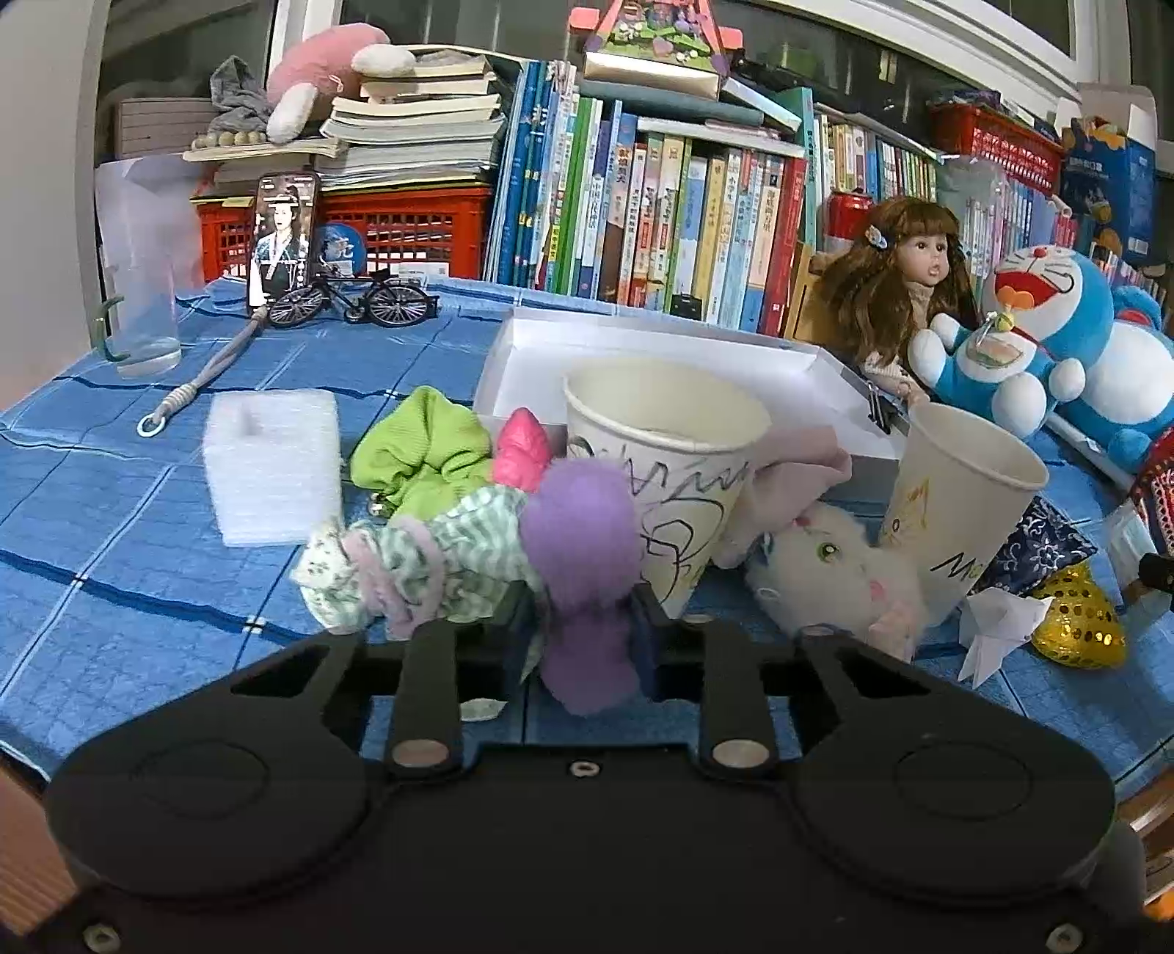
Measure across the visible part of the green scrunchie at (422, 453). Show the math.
True size ≈ 5.9 cm
Edges: (378, 500), (475, 415)
Apparent size = √((475 - 378)² + (500 - 415)²) = 129 px
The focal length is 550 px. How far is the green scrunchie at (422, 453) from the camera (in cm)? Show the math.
Depth = focal length × true size / apparent size = 550 × 5.9 / 129 = 25.2 cm
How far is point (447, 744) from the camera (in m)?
0.062
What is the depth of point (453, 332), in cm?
49.5
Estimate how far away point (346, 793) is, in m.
0.049
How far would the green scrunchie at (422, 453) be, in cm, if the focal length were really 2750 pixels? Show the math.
Depth = focal length × true size / apparent size = 2750 × 5.9 / 129 = 125.8 cm
